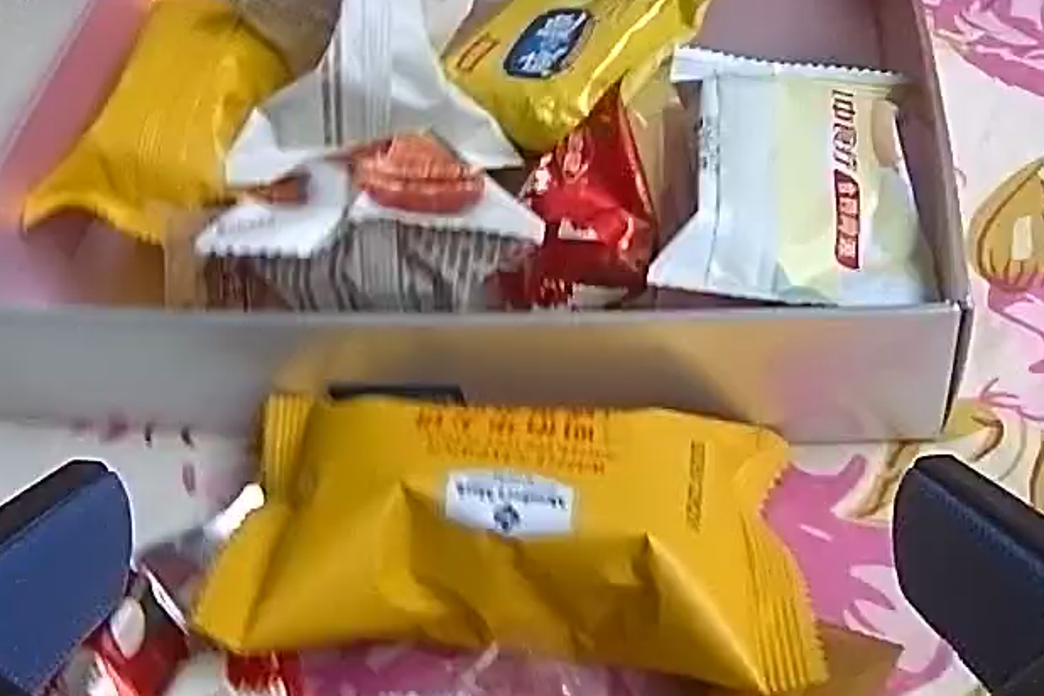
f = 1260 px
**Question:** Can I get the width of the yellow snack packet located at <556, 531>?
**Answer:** My estimate is 4.8 cm.

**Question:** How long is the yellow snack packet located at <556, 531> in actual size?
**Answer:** 11.1 cm end to end.

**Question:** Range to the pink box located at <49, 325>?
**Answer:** Maybe 28.9 cm.

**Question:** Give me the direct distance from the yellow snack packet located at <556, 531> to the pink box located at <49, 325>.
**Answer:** Roughly 13.9 cm.

